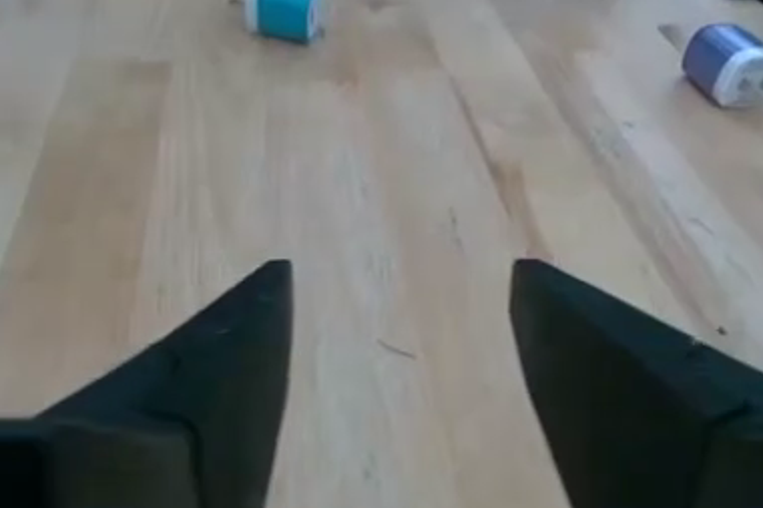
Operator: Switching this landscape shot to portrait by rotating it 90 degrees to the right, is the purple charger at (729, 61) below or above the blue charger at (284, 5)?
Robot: below
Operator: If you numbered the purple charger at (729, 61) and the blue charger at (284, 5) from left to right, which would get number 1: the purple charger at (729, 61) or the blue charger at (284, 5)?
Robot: the blue charger
